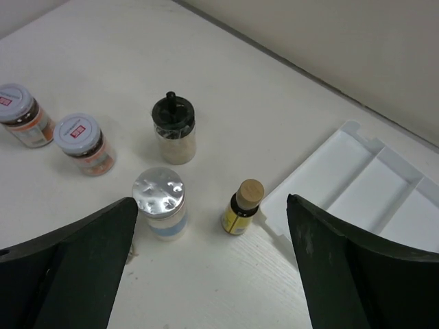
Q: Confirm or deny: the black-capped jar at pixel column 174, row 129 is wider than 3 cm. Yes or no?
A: Yes.
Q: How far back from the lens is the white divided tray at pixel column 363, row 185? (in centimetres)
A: 48.4
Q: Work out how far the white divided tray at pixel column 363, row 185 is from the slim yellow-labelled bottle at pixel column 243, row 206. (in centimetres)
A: 28.5
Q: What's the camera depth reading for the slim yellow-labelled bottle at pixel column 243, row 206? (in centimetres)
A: 31.7
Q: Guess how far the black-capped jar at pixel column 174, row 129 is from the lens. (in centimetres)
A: 38.0
